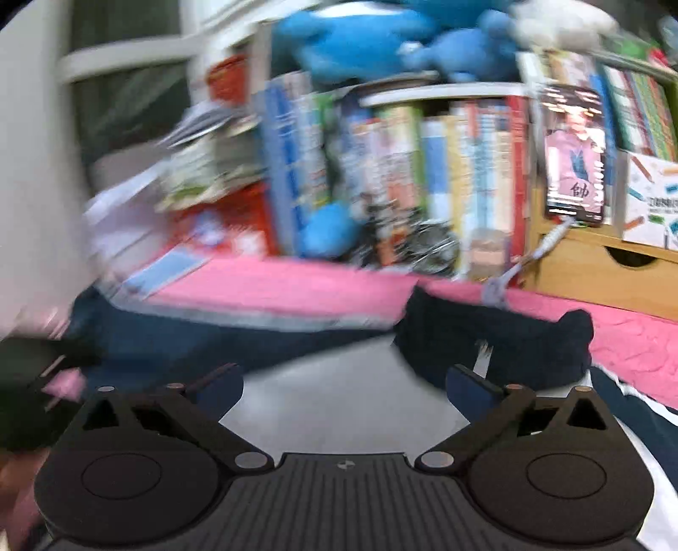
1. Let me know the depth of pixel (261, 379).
Roughly 0.227 meters
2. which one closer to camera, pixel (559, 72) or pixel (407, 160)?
Pixel (559, 72)
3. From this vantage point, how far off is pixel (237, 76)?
Roughly 0.394 meters
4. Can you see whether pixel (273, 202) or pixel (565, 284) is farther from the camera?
Pixel (273, 202)
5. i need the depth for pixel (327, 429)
Roughly 0.181 meters
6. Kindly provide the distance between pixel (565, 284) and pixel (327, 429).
Roughly 0.277 meters
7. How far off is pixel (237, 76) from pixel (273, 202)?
Roughly 0.223 meters
